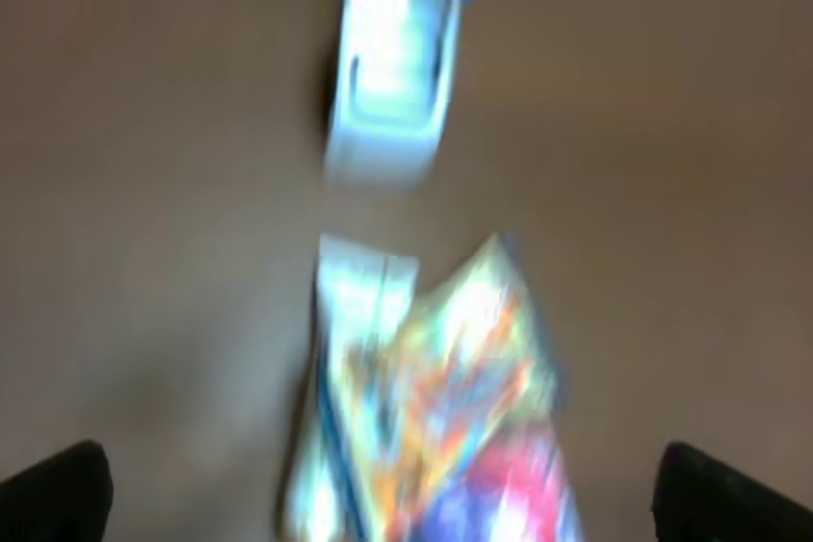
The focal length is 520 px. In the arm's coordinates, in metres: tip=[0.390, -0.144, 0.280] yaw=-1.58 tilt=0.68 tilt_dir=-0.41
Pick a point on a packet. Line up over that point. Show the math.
Packet: pixel (420, 400)
Spot straight below the gripper: (245, 399)
Offset right in the picture ≈ 0.113 m
Offset up in the picture ≈ 0.002 m
Picture right, in the arm's axes = (cos(yaw), sin(yaw)) = (cos(-1.58), sin(-1.58)) = (-0.009, -1.000)
Picture up, in the arm's axes = (-sin(yaw), cos(yaw)) = (1.000, -0.009)
Move = offset right * picture right + offset up * picture up = 0.113 * (-0.009, -1.000) + 0.002 * (1.000, -0.009) = (0.001, -0.113) m
Target = tip + move = (0.390, -0.144) + (0.001, -0.113) = (0.391, -0.257) m
Distance to move = sqrt(0.001^2 + (-0.113)^2) = 0.113 m
Lined up before moving (within 0.02 m)? 0.113 >= 0.02, so no
